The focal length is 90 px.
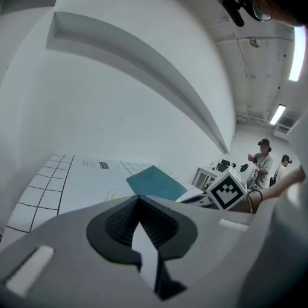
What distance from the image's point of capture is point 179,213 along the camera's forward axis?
0.069m

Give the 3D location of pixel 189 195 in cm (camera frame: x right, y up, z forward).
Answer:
(19.0, -21.7, 45.3)

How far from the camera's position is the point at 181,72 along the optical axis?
514 mm

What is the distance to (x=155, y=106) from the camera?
661mm

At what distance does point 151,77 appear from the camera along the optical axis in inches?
21.78

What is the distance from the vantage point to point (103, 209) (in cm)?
6.5

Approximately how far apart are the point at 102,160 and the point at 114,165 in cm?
9.0

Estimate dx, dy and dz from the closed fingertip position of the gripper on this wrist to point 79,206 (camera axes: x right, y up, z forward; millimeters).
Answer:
(-175, -85, 53)

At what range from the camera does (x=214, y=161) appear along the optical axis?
2463mm

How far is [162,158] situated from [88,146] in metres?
0.652

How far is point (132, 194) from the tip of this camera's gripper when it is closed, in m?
0.230

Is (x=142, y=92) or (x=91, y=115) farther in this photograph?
(x=142, y=92)

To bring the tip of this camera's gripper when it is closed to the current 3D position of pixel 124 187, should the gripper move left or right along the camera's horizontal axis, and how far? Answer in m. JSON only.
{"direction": "left", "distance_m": 0.105}

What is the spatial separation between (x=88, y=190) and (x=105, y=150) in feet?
1.092

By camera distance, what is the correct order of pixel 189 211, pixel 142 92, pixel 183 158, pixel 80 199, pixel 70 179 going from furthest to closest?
pixel 183 158, pixel 142 92, pixel 70 179, pixel 80 199, pixel 189 211

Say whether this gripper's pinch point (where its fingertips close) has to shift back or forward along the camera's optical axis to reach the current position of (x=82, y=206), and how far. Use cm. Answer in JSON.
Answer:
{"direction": "forward", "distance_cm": 5.9}

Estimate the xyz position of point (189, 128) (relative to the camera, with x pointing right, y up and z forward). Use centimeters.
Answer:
(42.9, 29.8, 106.3)

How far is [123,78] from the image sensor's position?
0.436 metres

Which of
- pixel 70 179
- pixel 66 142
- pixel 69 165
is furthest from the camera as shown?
pixel 66 142

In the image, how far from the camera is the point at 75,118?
0.351 meters

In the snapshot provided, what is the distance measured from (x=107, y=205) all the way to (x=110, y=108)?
1.766 feet

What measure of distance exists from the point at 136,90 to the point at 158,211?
0.660 meters

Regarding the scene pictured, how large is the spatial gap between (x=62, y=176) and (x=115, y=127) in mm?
393

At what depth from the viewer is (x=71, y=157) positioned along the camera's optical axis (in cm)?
36.8

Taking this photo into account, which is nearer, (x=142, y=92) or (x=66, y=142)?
(x=66, y=142)

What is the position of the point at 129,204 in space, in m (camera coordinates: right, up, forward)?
(-0.024, -0.052, 0.084)

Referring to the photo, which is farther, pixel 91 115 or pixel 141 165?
pixel 141 165
